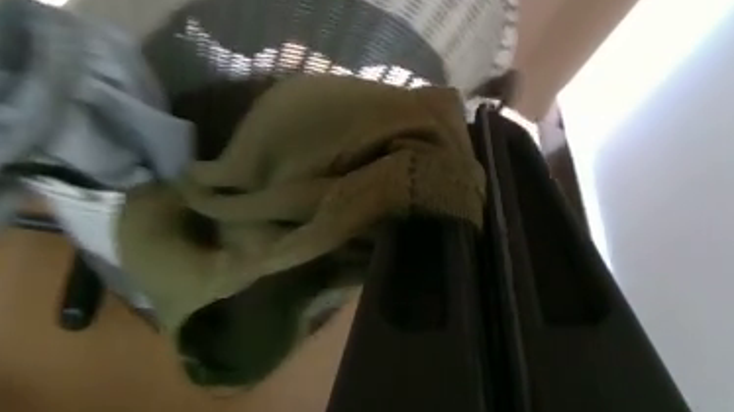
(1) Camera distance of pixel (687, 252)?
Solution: 810 mm
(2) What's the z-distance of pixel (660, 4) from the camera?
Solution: 862 mm
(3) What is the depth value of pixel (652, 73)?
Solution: 881 mm
